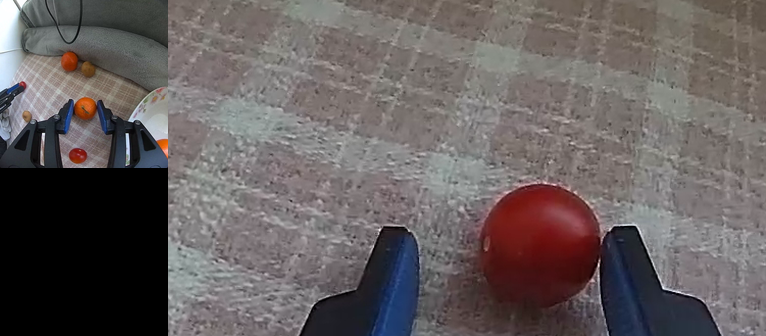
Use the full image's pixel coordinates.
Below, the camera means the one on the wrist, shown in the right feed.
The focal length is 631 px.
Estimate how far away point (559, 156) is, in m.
0.15
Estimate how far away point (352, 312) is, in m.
0.09
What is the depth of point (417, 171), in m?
0.14
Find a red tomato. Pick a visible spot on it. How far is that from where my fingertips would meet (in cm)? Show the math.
Where the fingertips would meet: pixel (508, 246), depth ≈ 13.1 cm
Red tomato: pixel (538, 244), depth ≈ 11.7 cm
Forward = object depth - fingertip depth = 11.7 - 13.1 = -1.4 cm
Right of the fingertips ≈ 0.6 cm
Down from the fingertips ≈ -0.4 cm
Straight-line distance = √(forward² + right² + down²) = √((-1.4)² + 0.6² + (-0.4)²) = 1.6 cm
